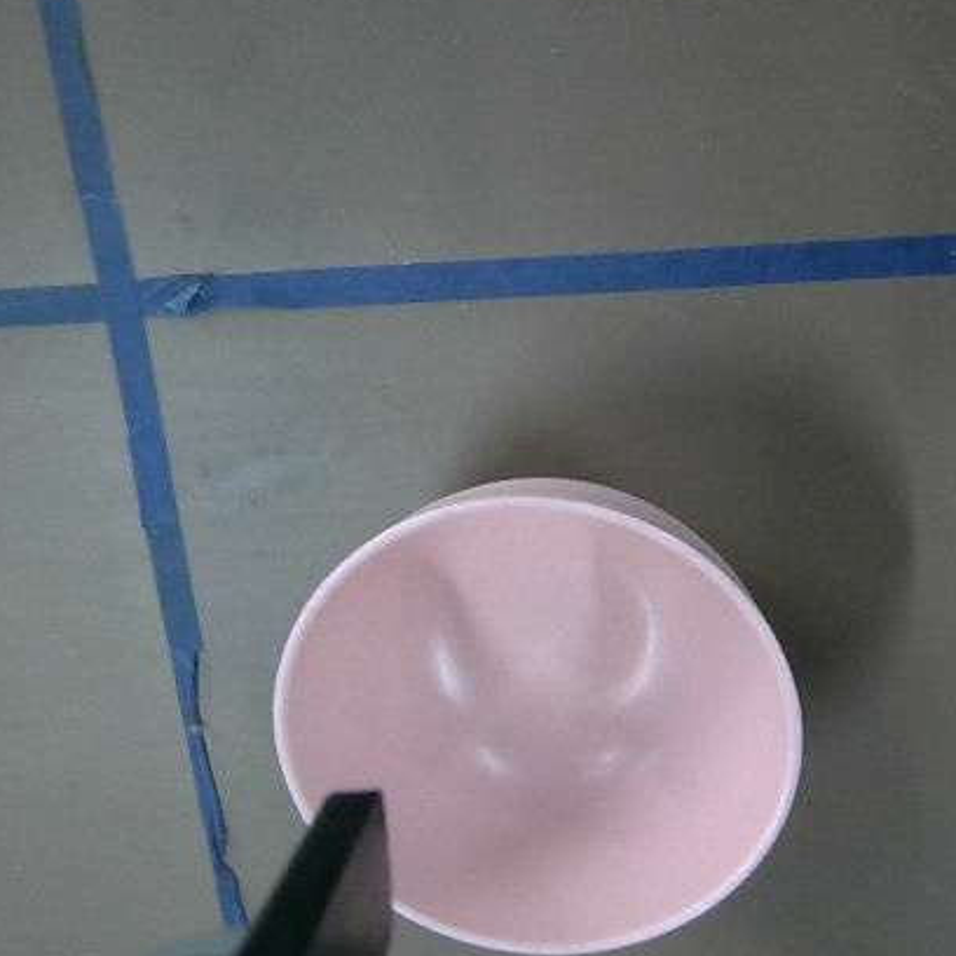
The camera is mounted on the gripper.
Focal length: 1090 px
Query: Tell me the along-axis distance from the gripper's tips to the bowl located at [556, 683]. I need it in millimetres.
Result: Close to 134 mm.
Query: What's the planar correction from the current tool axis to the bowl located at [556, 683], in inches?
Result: Go 1.3 in left and 1.1 in down.
